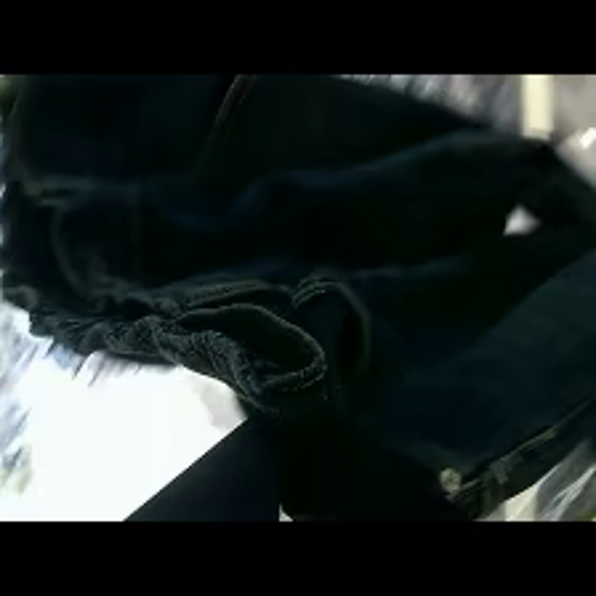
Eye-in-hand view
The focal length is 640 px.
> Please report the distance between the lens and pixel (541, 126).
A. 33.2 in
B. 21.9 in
B
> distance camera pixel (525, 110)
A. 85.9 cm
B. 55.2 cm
B
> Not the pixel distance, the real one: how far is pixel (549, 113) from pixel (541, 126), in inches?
0.7 in.
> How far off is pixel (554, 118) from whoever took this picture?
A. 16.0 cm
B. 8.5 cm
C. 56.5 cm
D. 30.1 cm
C
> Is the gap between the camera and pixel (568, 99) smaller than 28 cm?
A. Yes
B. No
B
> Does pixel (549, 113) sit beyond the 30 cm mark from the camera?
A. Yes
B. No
A
